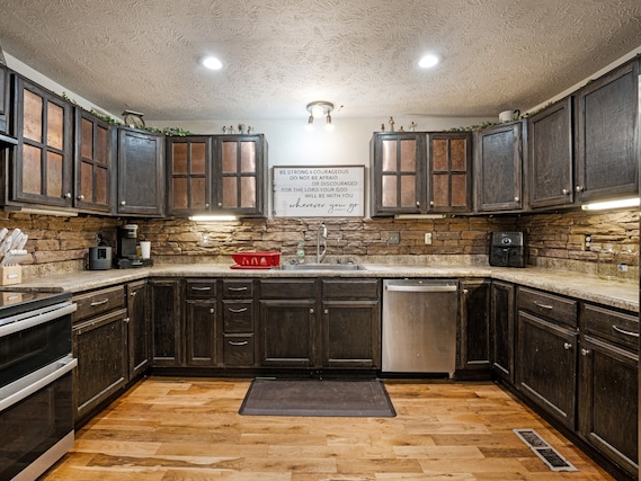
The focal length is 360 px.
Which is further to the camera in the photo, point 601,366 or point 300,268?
point 300,268

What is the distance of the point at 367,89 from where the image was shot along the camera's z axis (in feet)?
9.97

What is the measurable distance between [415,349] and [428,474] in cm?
124

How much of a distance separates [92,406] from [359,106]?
3.21 m

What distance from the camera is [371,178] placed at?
11.9 feet

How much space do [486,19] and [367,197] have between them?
1.92m

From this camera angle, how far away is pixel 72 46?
2.31 meters

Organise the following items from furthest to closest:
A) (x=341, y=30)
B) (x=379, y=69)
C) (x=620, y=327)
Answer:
(x=379, y=69)
(x=341, y=30)
(x=620, y=327)

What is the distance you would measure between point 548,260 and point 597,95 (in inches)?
60.9

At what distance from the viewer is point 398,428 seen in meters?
2.34

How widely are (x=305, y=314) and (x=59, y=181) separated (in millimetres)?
2117

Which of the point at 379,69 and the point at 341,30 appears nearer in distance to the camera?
the point at 341,30

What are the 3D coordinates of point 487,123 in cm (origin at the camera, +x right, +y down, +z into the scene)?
(160, -112, 349)

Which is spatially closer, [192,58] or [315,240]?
[192,58]

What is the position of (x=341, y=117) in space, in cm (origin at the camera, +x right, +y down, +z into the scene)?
(22, -127, 371)

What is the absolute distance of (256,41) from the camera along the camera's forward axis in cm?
228

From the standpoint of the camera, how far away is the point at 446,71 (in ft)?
8.98

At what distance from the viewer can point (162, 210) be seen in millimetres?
3399

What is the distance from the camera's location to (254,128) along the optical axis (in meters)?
3.78

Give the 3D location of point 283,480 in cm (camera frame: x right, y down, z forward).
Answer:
(-19, 123, 184)

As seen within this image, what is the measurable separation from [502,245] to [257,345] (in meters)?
2.44

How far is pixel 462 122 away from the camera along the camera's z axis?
3787 millimetres

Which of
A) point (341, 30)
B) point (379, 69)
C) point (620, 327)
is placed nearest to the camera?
point (620, 327)
